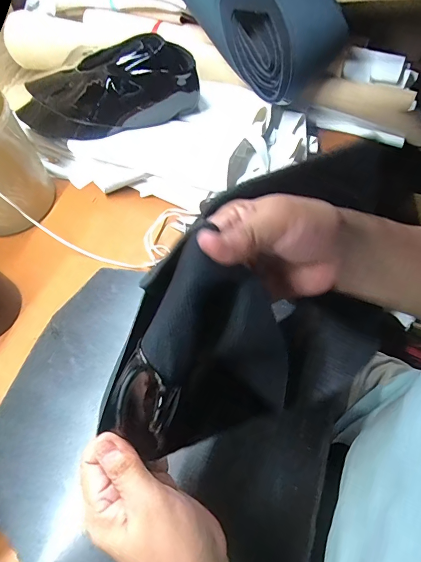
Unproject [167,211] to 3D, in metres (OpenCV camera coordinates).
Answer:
(-0.059, -0.096, 0.498)

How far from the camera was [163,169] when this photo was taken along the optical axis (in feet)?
1.693

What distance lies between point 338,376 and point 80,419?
26.1 cm

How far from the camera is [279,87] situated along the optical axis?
1.517 ft

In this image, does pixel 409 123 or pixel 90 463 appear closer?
pixel 90 463

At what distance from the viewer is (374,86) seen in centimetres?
49.9

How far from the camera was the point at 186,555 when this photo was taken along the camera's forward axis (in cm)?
21.1

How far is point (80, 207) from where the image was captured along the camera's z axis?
1.708ft

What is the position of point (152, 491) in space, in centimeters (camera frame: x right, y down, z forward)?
(-3.6, 13.3, 22.6)

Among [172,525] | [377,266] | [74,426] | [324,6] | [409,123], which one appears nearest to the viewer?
[172,525]

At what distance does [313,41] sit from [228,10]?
0.115m

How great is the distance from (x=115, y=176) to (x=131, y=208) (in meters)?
0.060

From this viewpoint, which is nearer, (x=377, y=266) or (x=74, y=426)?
(x=377, y=266)

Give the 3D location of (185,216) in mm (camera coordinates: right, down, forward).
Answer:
(-34, -88, 494)

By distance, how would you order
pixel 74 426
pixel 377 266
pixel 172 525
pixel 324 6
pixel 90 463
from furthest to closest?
pixel 324 6 > pixel 74 426 > pixel 377 266 > pixel 90 463 > pixel 172 525

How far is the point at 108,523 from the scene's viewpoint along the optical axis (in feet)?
0.730

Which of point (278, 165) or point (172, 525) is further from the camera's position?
point (278, 165)

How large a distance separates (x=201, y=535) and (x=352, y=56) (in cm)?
64.6

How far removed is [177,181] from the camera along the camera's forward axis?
51.0cm

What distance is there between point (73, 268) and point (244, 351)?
0.332m

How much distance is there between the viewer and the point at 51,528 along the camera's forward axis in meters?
0.321

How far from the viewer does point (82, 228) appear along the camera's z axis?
1.637ft

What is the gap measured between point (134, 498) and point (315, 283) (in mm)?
182
